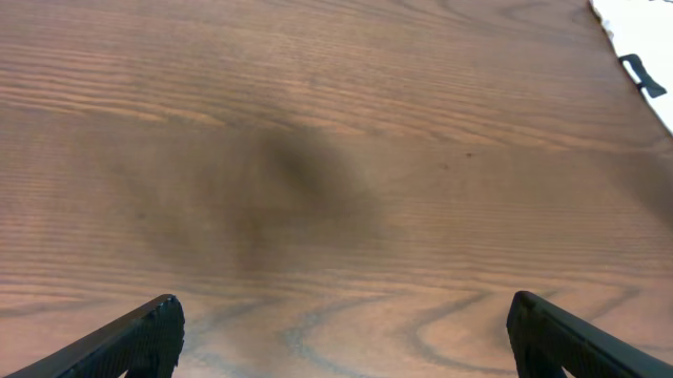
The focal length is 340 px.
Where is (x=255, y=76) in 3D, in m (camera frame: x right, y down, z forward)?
(-0.100, -0.134, 0.403)

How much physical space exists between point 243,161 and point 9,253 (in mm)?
211

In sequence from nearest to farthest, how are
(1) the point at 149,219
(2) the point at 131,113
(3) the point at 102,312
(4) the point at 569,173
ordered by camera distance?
1. (3) the point at 102,312
2. (1) the point at 149,219
3. (2) the point at 131,113
4. (4) the point at 569,173

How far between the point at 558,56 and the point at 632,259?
314 millimetres

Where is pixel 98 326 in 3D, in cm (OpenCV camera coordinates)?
(-20.1, 11.4, 28.1)

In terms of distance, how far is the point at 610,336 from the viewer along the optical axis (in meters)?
0.067

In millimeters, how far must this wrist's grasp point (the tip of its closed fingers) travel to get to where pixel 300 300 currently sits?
237

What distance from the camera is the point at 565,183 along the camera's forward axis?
43.2cm

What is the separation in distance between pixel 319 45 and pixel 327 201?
0.213 m

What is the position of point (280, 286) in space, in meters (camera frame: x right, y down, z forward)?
(-0.056, 0.091, 0.320)

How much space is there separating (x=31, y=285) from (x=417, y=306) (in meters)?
0.342

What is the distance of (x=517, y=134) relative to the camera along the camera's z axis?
0.447 meters

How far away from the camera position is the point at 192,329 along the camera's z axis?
0.293 meters

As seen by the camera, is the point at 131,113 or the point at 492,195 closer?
the point at 131,113

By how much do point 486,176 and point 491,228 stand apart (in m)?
0.065

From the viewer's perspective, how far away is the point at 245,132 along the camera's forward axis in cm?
37.3

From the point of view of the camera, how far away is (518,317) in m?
0.091

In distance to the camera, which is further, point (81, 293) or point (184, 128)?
point (184, 128)

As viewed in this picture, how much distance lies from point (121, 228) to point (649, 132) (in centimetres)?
69.2

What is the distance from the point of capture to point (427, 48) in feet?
1.557

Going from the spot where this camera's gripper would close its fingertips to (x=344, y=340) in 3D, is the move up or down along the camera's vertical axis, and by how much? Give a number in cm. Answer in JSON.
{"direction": "down", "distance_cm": 10.5}

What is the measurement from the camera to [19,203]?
304 millimetres

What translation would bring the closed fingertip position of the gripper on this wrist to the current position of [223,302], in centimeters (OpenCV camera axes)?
(-10.4, 6.8, 21.1)

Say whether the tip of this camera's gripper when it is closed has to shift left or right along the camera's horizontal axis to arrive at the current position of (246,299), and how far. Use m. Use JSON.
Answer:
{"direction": "left", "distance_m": 0.084}

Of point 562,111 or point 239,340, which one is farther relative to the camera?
point 562,111

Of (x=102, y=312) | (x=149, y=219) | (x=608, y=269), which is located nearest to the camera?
(x=102, y=312)

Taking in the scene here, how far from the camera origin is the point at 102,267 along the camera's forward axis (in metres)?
0.298
